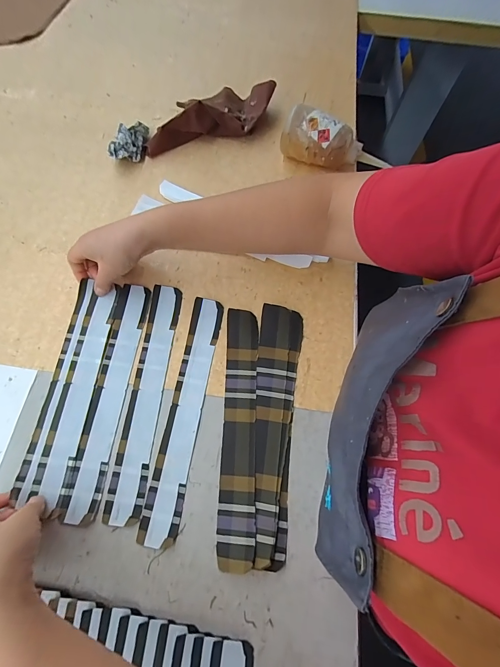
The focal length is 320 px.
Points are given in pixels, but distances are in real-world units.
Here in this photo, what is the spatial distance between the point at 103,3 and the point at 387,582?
3.257 ft

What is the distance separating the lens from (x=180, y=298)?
0.406 metres

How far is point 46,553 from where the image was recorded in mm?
302

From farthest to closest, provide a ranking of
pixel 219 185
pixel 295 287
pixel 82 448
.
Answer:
1. pixel 219 185
2. pixel 295 287
3. pixel 82 448

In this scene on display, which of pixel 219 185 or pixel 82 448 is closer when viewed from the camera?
pixel 82 448

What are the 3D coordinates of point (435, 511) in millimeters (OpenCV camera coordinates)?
(102, 98, 182)

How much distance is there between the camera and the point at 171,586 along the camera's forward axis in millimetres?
297

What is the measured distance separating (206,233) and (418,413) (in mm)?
259

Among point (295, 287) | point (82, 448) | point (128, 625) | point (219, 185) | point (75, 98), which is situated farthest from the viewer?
point (75, 98)

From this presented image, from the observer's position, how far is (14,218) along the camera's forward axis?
0.435m

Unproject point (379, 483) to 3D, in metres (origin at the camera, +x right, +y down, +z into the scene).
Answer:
(0.083, 0.096, 0.212)

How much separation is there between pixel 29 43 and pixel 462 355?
33.14 inches

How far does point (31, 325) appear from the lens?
15.14 inches

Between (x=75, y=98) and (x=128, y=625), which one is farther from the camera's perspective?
(x=75, y=98)

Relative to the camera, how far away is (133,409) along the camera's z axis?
1.160 feet

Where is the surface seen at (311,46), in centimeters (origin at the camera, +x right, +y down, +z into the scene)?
(11.0, -52.0, 57.6)

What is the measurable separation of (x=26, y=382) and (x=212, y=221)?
0.276 meters

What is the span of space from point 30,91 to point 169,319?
49.1 cm

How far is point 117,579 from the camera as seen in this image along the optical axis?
297mm

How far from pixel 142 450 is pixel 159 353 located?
10.7cm

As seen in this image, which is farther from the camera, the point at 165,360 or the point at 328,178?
the point at 165,360

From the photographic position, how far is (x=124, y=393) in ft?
1.183

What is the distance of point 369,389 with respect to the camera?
0.735 ft
